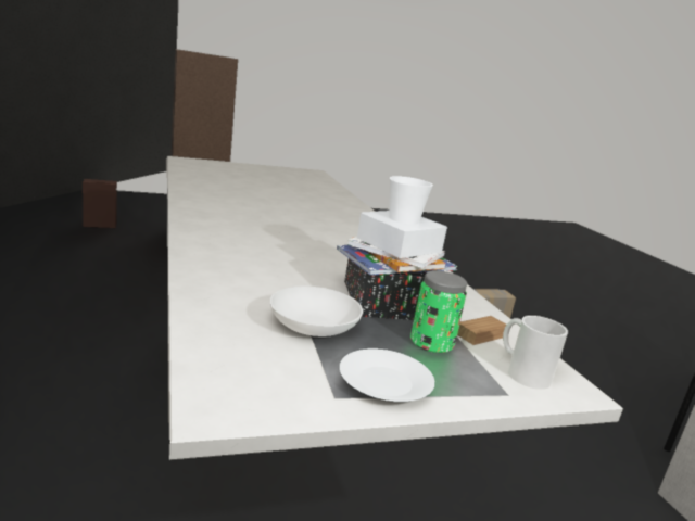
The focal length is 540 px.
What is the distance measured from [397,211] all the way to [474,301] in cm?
32.0

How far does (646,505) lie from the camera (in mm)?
1997

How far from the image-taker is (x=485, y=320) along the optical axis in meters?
1.078

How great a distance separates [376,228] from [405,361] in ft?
0.995

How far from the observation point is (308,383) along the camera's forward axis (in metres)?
0.815

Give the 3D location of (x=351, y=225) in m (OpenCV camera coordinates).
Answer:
(0.012, -0.112, 1.707)

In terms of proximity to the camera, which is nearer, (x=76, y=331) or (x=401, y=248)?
(x=401, y=248)

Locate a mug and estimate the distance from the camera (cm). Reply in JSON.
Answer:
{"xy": [534, 351], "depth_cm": 88.4}

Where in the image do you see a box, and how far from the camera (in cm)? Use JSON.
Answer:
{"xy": [401, 234], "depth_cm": 103.2}

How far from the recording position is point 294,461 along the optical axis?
193.8 cm

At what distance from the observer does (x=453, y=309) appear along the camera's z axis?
937 mm

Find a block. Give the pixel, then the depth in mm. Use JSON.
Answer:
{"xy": [481, 330], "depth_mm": 1030}

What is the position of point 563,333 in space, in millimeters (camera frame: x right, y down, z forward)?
(363, 123, 907)

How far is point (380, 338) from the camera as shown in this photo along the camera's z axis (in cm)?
99.0

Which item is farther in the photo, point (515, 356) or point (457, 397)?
point (515, 356)

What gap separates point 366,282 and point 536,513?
52.47 inches

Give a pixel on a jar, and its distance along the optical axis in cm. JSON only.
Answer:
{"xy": [439, 312], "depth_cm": 93.6}

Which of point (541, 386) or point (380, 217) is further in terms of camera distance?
point (380, 217)

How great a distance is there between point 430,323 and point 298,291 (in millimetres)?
268

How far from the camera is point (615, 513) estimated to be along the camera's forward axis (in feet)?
6.328

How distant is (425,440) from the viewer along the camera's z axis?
2168mm
